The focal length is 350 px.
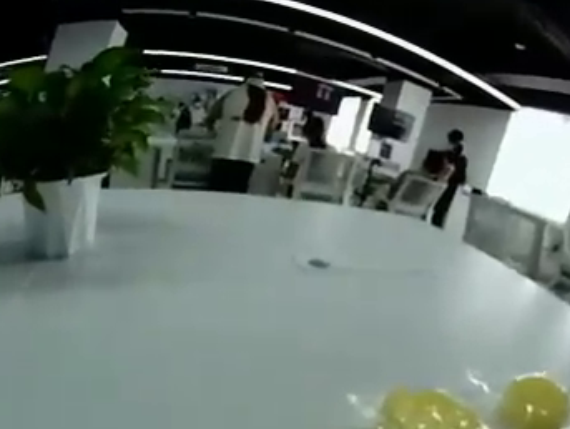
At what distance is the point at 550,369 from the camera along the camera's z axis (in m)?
0.370

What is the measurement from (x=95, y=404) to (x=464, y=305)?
23.15 inches

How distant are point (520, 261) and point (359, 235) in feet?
3.356

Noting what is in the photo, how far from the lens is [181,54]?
6.252 meters

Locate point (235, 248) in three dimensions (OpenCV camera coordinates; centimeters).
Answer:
(-9.2, 5.9, 64.2)

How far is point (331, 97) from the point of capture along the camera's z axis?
136.22 inches

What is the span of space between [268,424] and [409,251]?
2.207 ft

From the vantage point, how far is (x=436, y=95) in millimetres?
6528

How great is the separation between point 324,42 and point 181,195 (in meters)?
5.130

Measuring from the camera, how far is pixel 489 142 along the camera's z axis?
5497 millimetres

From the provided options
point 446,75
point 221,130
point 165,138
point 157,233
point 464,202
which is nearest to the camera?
point 157,233

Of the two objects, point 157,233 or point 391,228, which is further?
point 391,228

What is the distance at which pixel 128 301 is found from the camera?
1.324ft

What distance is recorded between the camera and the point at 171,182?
128.62 inches

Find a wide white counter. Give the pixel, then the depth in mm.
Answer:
[158, 353], 319 mm

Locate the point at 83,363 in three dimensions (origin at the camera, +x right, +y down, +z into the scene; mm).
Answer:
(-206, 123, 282)

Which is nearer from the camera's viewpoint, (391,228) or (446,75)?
(391,228)

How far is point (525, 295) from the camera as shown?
26.98 inches
